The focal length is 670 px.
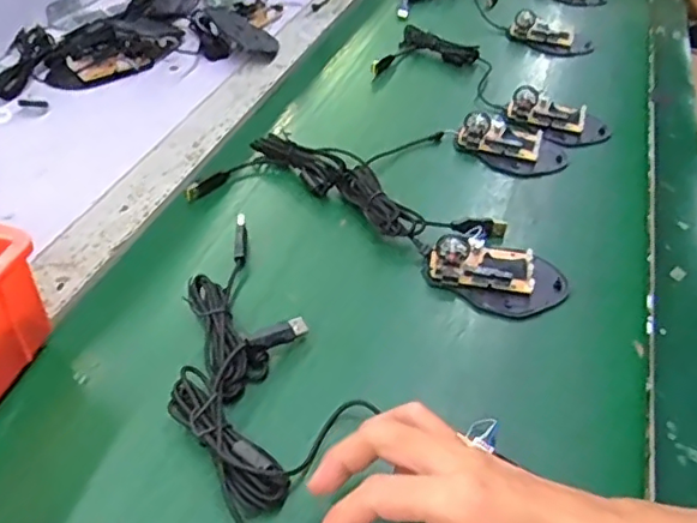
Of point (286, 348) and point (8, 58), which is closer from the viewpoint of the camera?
point (286, 348)

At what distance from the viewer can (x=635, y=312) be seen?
50.3cm

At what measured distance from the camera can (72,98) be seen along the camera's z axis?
0.699 meters

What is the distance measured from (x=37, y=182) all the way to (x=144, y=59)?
0.221 metres

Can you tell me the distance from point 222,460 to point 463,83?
21.18 inches

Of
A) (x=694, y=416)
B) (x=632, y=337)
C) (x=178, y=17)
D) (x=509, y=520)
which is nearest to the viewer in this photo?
(x=509, y=520)

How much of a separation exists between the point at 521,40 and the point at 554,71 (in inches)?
3.43

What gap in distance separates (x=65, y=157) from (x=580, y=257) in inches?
18.20

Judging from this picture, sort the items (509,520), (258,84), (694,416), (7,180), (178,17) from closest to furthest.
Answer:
(509,520) < (694,416) < (7,180) < (258,84) < (178,17)

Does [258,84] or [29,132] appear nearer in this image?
[29,132]

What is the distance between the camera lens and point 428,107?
74.4 cm

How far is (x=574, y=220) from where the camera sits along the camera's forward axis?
574 millimetres

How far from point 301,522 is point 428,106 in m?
0.499

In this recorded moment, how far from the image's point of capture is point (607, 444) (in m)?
0.423

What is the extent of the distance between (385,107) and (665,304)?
371 mm

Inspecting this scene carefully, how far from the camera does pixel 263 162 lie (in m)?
0.623

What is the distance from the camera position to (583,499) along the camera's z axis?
30.9 centimetres

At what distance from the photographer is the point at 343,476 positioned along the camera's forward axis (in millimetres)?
345

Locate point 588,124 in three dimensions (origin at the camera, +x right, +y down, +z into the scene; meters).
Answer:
(0.249, -0.142, 0.681)

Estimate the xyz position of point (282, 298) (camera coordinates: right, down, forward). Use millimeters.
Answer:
(-48, 27, 495)

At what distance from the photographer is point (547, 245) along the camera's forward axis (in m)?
0.547

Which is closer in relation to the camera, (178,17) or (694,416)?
(694,416)

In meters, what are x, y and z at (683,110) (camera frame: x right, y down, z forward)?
(0.368, -0.165, 0.716)
